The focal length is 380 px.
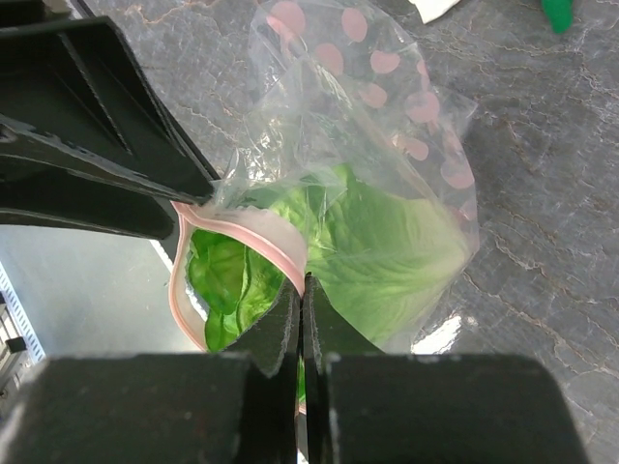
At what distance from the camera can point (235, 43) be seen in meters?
0.459

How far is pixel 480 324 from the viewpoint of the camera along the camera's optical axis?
342 millimetres

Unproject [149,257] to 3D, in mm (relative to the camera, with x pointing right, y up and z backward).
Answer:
(-223, -35, -533)

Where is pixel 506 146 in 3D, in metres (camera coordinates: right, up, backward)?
(0.174, 0.076, -0.329)

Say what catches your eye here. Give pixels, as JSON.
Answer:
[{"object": "zipper strip", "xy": [253, 233]}]

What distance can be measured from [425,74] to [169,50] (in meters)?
0.349

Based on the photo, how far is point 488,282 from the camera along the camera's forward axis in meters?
0.337

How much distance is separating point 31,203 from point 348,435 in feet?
0.571

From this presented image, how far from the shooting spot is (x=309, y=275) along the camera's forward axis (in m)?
0.146

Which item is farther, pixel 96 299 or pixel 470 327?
pixel 96 299

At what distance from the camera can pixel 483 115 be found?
33.7 centimetres

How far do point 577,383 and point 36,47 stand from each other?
0.409m

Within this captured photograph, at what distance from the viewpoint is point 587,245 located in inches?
11.95

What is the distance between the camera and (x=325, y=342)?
0.277ft

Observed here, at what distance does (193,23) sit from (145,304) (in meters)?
0.388

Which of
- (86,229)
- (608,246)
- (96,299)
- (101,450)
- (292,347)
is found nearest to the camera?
(101,450)

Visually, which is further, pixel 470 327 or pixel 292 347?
pixel 470 327

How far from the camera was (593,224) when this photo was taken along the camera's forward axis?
0.301 metres
